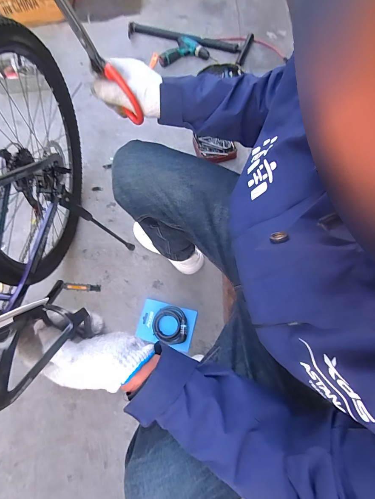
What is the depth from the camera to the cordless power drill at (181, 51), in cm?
132.4
